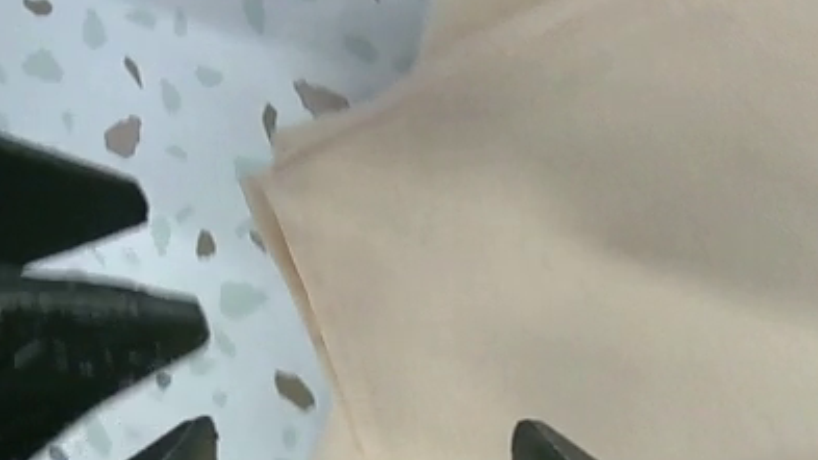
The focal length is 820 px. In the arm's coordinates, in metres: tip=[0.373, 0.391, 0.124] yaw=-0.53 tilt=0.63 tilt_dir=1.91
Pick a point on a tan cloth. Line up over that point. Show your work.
Tan cloth: pixel (689, 219)
Going straight down, the gripper lands at: (497, 299)
Error right in the image ≈ 0.040 m
Error up in the image ≈ 0.027 m
Image right, in the arm's axes = (cos(yaw), sin(yaw)) = (cos(-0.53), sin(-0.53)) = (0.863, -0.506)
Image up, in the arm's axes = (-sin(yaw), cos(yaw)) = (0.506, 0.863)
Move = error right × image right + error up × image up = 0.040 × (0.863, -0.506) + 0.027 × (0.506, 0.863) = (0.048, 0.003) m
Target = tip + move = (0.373, 0.391) + (0.048, 0.003) = (0.421, 0.394) m
Distance to move = √(0.048² + 0.003²) = 0.048 m
Lined up before moving (within 0.02 m)? 0.048 ≥ 0.02, so no
